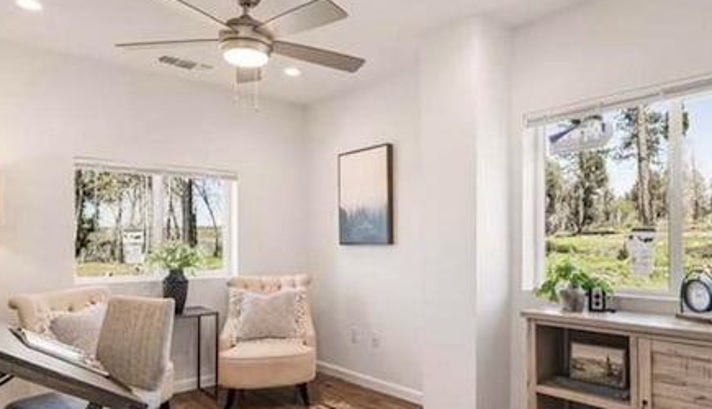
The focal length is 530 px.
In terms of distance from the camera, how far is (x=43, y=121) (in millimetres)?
3944

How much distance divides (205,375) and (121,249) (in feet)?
4.25

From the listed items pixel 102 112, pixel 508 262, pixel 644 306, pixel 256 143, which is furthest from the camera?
pixel 256 143

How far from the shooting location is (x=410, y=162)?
171 inches

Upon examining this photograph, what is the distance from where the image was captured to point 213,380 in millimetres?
4696

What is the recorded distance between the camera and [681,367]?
2.36 meters

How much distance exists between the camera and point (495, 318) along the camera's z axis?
3.33 metres

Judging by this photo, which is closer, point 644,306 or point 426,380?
point 644,306

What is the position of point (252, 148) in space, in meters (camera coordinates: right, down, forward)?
(-0.97, -0.53, 5.08)

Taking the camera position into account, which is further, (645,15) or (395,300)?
(395,300)

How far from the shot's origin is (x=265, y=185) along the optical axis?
517 cm

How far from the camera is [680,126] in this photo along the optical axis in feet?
9.39

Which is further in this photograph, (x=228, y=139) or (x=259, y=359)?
(x=228, y=139)

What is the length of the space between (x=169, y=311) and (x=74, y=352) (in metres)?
0.71

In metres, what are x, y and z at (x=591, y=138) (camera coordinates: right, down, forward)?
(1.45, -0.41, 3.22)

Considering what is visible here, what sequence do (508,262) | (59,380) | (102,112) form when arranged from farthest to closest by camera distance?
(102,112) > (508,262) > (59,380)

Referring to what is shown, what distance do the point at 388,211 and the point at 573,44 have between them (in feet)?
6.40

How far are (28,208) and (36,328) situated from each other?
0.95 metres

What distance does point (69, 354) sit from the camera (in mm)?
2060

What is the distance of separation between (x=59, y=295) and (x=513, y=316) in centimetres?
303

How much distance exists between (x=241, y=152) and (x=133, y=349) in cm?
245

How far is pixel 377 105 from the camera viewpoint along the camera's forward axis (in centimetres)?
465

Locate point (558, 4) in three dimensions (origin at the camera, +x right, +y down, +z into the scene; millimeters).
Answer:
(1213, -1195, 3152)
